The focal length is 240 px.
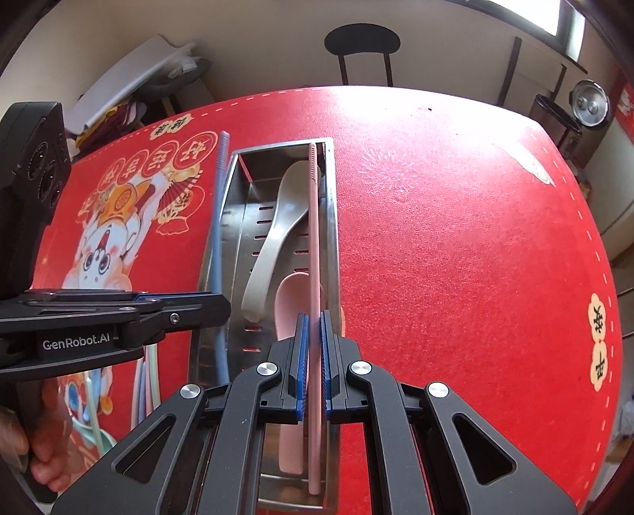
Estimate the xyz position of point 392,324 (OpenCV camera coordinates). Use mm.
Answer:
(58, 44, 169)

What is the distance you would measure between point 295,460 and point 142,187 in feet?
1.218

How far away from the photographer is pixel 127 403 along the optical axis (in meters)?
0.160

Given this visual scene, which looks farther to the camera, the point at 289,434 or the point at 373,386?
the point at 289,434

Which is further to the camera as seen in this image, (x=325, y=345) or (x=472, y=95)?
(x=472, y=95)

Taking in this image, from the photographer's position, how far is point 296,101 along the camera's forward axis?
1.012ft

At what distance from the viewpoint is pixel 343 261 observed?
0.194 m

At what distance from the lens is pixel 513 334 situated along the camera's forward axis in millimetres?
147

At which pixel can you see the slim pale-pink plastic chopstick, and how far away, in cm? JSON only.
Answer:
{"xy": [314, 246], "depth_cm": 14.2}

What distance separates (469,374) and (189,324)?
0.191 metres

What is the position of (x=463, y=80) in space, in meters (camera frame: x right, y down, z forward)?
(0.687, -0.837, 0.718)

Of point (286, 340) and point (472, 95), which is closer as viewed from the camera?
point (286, 340)

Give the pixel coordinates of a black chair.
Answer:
[363, 48]

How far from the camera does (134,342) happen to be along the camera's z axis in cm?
6.7

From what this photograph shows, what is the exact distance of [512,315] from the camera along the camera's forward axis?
0.504 feet

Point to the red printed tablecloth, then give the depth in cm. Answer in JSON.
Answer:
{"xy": [456, 258], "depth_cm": 18.2}

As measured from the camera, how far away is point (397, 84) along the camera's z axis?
838 mm

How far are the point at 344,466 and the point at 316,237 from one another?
162mm

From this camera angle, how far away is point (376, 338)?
166mm

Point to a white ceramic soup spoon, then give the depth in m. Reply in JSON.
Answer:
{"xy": [274, 234], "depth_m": 0.191}

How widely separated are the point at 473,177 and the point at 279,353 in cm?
26.1
